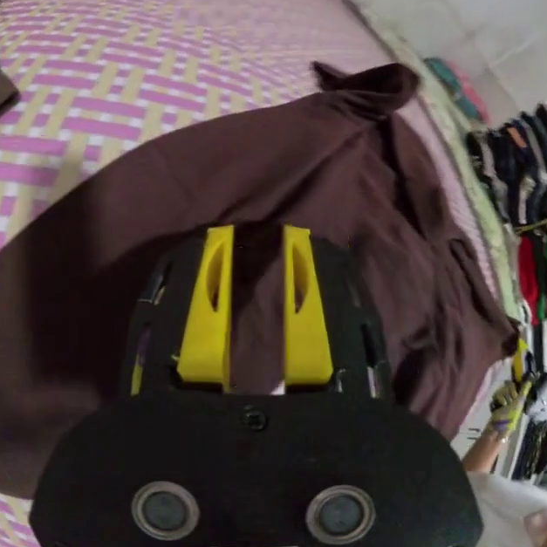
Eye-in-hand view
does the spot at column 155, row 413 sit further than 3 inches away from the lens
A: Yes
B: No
B
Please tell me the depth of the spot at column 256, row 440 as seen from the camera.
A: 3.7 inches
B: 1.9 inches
B
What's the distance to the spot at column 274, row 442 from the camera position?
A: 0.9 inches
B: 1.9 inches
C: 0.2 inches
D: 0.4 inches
B
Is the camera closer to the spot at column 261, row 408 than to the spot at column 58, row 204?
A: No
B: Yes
B
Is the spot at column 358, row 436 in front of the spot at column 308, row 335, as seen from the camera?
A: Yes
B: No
A
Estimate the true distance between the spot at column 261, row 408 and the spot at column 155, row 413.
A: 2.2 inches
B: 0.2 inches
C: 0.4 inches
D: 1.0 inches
D
